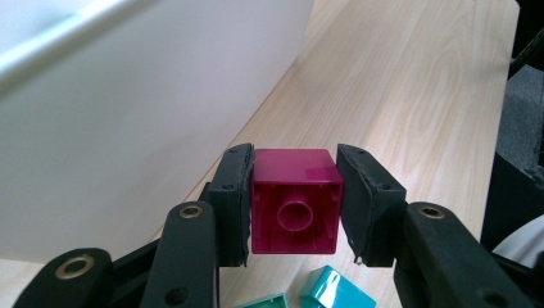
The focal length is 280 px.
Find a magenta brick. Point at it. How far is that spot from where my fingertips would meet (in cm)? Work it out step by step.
Where the fingertips would meet: at (295, 172), depth: about 11.4 cm
Magenta brick: at (297, 182), depth: about 8.7 cm
Ahead = object depth - fingertip depth = 8.7 - 11.4 = -2.7 cm
Right of the fingertips: about -0.2 cm
Down from the fingertips: about 0.1 cm
Straight-line distance = sqrt(ahead^2 + right^2 + down^2) = sqrt((-2.7)^2 + (-0.2)^2 + 0.1^2) = 2.7 cm
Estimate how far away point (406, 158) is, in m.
0.228
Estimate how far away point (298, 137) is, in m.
0.226
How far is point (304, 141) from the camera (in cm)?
22.5
